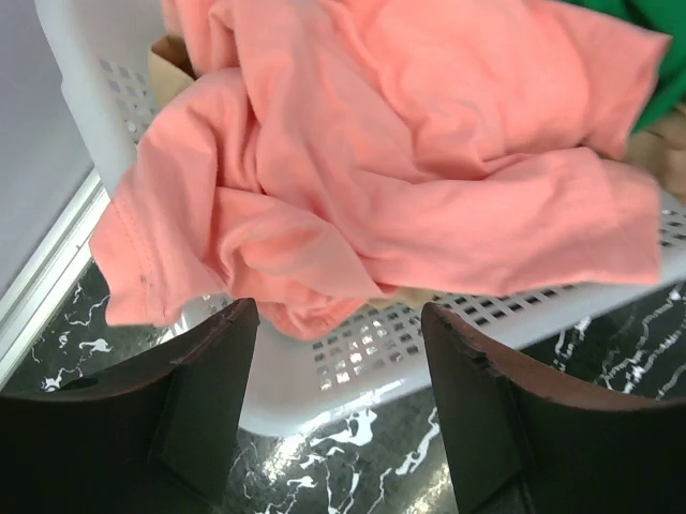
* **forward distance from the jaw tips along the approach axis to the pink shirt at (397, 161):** 12 cm.
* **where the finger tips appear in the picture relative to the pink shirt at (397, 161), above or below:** Below.
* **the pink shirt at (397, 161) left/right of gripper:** Right.
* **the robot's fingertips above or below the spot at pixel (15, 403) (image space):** Above.
